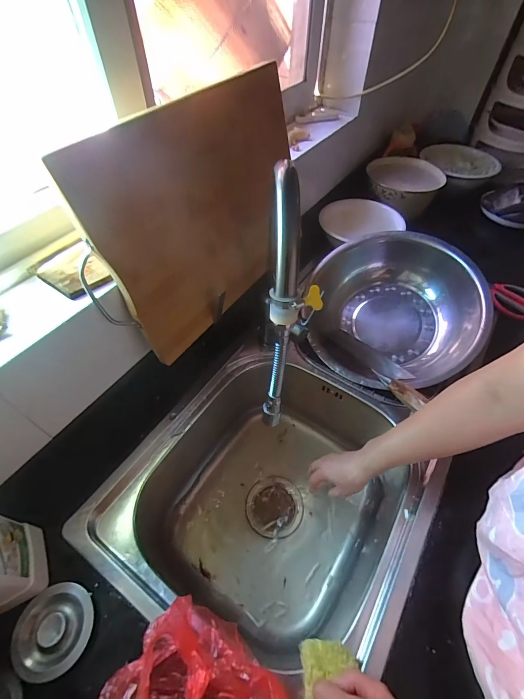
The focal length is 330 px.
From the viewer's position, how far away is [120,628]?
1.261ft

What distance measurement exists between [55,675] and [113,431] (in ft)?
0.899

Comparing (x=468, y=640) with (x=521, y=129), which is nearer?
(x=468, y=640)

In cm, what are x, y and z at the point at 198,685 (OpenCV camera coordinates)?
(-6.1, 32.0, 31.9)

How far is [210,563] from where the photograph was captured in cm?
57.6

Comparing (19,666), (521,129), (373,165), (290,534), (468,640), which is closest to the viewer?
(468,640)

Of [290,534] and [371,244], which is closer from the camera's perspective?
[290,534]

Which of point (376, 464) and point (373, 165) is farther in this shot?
point (373, 165)

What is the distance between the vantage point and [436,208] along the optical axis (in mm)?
1022

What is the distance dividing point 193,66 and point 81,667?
39.08 inches

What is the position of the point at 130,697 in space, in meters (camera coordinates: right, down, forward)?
(-0.119, 0.313, 0.301)

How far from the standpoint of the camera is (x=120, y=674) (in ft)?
1.069

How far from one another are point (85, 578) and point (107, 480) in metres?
0.122

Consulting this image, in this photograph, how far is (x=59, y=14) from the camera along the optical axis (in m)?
0.401

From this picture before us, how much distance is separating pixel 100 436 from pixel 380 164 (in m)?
1.206

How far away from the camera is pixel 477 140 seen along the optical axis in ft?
3.445

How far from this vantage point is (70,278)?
1.315ft

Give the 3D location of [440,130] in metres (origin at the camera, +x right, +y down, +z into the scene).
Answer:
(0.607, -0.744, 1.138)

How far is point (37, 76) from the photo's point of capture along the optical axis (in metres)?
0.467

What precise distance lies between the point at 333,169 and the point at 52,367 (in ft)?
3.697

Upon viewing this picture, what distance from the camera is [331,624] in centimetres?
51.6

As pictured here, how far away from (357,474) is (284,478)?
0.213 metres

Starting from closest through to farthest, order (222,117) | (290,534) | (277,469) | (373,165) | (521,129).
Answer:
(222,117) → (290,534) → (277,469) → (521,129) → (373,165)
